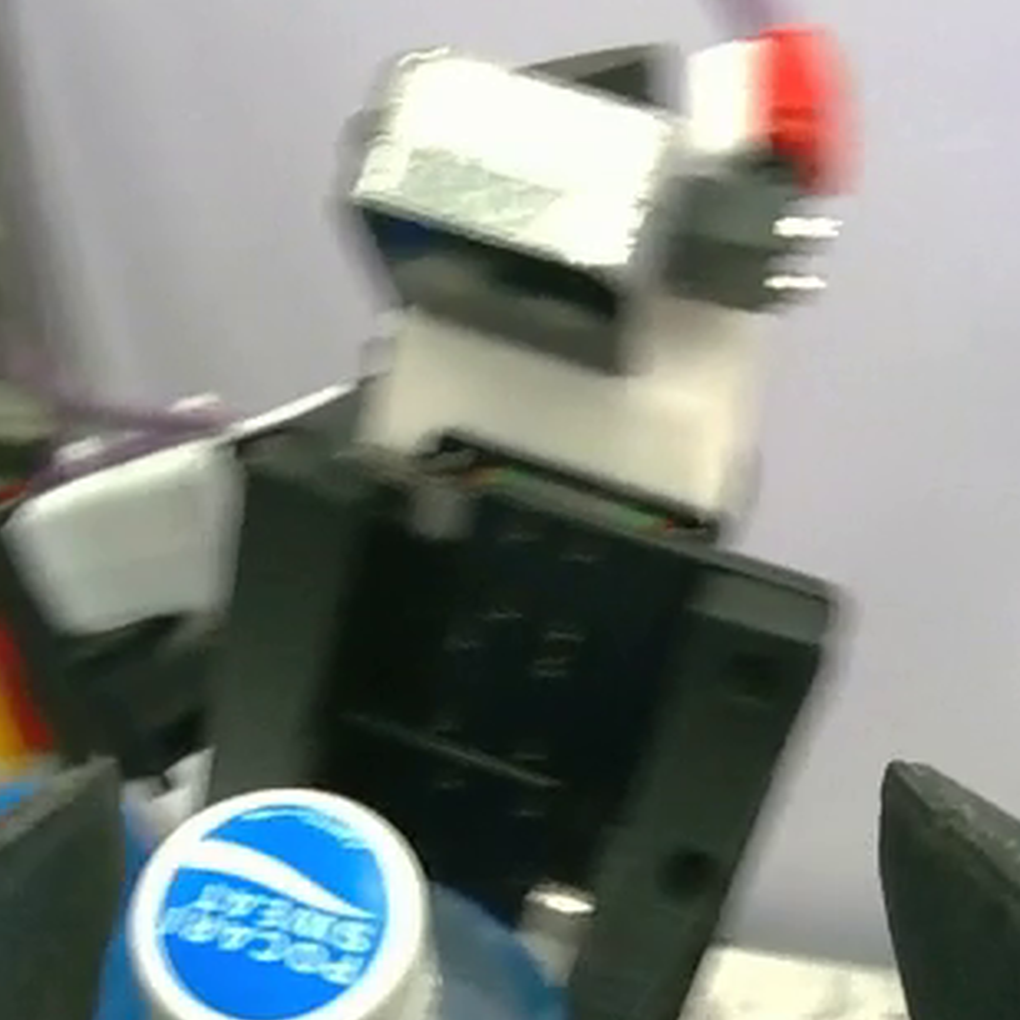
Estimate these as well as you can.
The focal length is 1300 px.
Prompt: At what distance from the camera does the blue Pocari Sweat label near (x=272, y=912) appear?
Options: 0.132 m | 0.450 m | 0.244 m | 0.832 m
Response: 0.132 m

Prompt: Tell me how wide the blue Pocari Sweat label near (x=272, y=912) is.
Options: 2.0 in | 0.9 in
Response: 0.9 in

